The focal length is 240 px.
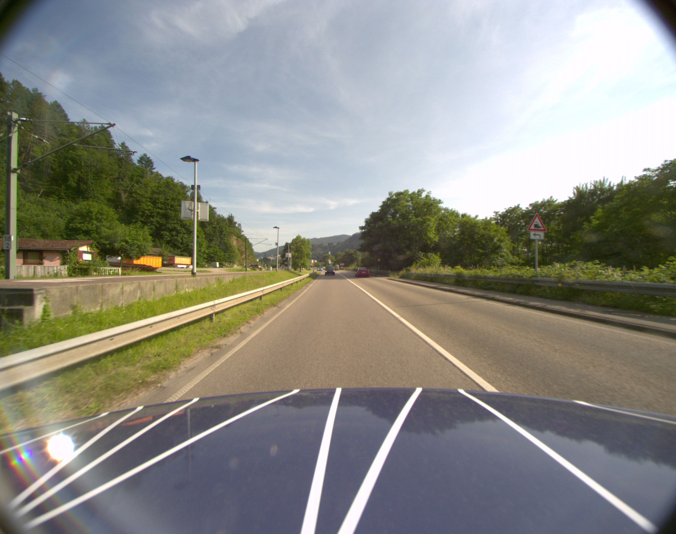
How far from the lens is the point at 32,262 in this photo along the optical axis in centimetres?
1829

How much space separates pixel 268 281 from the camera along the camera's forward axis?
15270 mm

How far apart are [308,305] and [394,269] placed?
29.1m

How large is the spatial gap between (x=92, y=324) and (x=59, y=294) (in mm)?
987

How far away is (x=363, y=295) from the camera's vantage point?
13.6 m

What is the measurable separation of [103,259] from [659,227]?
5338 cm

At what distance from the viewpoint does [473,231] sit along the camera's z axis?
3581 centimetres

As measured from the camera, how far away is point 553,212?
49.6 metres

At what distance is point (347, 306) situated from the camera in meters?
10.1

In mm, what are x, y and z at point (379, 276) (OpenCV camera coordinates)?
(5801, 988, 34293)

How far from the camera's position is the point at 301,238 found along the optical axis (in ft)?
250

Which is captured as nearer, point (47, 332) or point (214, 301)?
point (47, 332)

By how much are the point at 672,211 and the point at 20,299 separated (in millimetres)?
44240

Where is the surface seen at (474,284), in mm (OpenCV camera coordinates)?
(7700, 842, 13512)

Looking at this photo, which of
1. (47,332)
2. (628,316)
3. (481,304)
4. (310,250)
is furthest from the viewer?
(310,250)

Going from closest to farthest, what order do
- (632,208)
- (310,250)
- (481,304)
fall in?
(481,304)
(632,208)
(310,250)

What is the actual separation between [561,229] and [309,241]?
6483 cm

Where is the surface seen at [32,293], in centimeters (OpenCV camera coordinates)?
(-601, 46, 465)

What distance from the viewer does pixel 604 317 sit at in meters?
6.25

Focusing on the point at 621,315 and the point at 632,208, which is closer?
the point at 621,315

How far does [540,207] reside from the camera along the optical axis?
5126cm

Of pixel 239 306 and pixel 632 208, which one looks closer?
pixel 239 306

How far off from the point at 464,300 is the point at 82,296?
12160 millimetres
